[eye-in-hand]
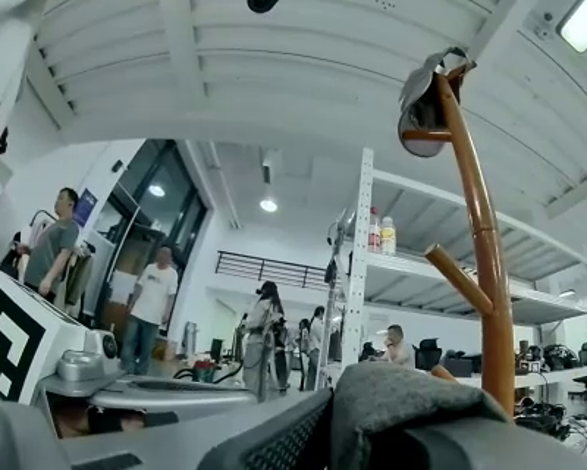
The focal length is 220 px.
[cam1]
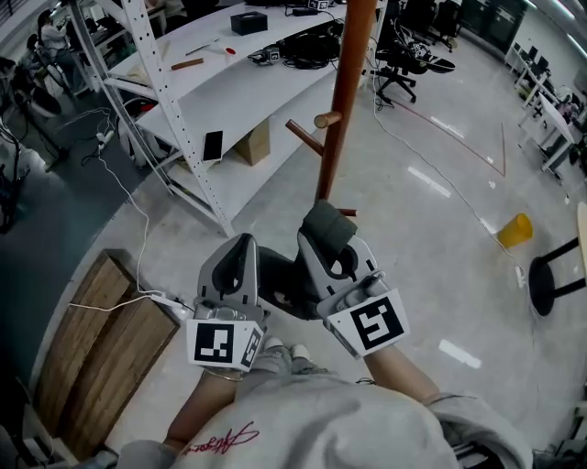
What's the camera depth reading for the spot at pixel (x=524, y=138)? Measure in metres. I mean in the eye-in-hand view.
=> About 1.27 meters
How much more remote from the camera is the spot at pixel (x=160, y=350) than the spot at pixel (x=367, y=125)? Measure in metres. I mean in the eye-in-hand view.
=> About 2.60 meters
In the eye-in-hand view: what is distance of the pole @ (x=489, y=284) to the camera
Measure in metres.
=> About 0.16 meters
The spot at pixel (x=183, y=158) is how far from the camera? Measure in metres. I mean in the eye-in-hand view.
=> About 5.03 meters
